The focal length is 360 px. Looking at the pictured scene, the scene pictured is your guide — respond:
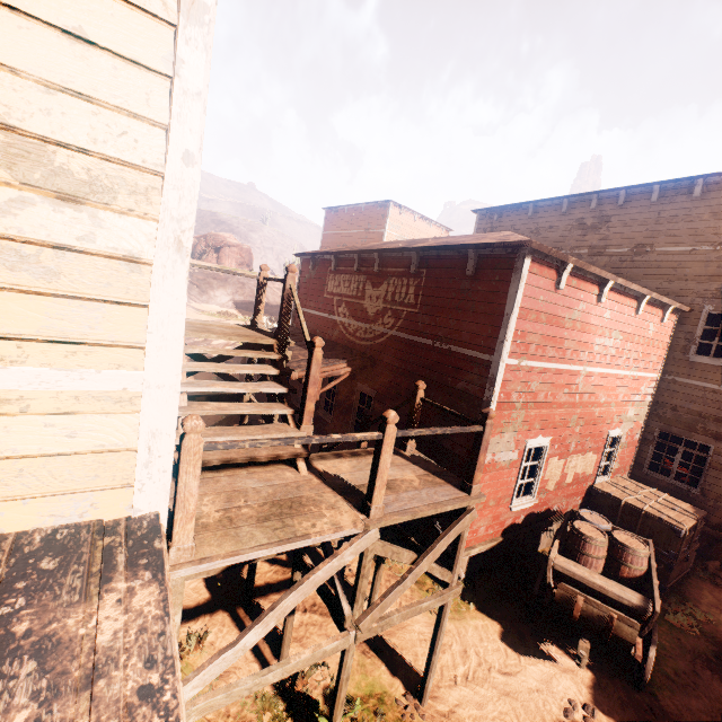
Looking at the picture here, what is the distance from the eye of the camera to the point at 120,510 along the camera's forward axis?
198 centimetres

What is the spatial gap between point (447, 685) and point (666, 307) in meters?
10.8

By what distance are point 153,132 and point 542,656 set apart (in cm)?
905

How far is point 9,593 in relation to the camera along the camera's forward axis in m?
1.48

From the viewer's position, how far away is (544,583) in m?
8.30

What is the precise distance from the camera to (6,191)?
149 cm

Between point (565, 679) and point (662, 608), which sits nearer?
point (565, 679)

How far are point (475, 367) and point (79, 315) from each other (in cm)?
660

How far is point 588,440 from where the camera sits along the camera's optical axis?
9.56m

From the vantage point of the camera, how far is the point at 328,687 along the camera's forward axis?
17.5ft

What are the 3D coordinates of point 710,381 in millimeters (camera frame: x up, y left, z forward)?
(-615, -10284, 10633)

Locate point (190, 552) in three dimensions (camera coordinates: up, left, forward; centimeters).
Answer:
(-152, 136, 287)

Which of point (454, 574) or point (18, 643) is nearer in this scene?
point (18, 643)

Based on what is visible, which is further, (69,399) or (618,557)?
(618,557)

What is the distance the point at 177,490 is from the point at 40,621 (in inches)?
52.3

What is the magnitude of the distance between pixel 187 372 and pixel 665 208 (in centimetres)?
1497

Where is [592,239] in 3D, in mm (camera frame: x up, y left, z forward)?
(4543, -8685, 13523)

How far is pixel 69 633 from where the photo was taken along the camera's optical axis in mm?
1399

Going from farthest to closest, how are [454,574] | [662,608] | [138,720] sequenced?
[662,608], [454,574], [138,720]

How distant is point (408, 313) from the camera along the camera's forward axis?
8992 millimetres

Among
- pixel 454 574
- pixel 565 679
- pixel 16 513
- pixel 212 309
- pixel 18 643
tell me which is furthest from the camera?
pixel 212 309

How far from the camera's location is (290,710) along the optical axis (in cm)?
487

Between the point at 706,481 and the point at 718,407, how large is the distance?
2174 mm
